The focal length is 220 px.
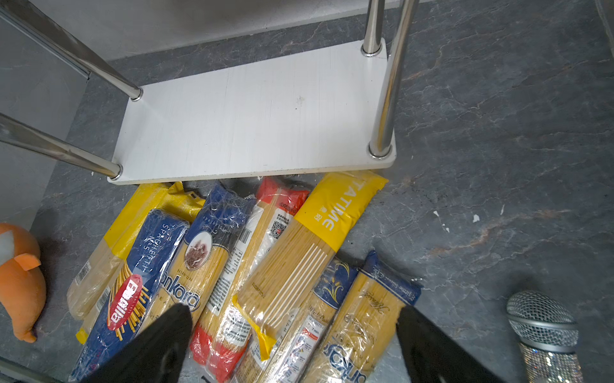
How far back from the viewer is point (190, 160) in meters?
0.364

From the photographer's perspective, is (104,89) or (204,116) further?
(104,89)

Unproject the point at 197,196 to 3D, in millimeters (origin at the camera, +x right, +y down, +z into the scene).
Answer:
(-182, 9, 408)

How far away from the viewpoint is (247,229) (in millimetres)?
339

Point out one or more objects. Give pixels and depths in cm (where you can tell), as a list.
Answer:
- glittery microphone [541,321]: 21.7 cm
- orange plush toy [20,281]
- dark counter [498,166]: 30.1 cm

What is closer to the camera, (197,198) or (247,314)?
(247,314)

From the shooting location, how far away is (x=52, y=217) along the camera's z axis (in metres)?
0.512

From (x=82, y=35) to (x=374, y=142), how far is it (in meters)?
0.829

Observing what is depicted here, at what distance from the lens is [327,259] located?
0.287 metres

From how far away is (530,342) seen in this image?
22.7cm

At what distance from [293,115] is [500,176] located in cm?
30.4

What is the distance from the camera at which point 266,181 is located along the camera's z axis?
364 millimetres

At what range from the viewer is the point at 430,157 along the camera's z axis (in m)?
0.327

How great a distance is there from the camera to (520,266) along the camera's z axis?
267 mm

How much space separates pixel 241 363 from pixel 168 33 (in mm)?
703

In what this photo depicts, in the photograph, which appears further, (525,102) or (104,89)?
(104,89)

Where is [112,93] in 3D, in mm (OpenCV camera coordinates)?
(-490, -248, 581)

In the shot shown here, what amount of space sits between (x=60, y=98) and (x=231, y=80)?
63.5 centimetres
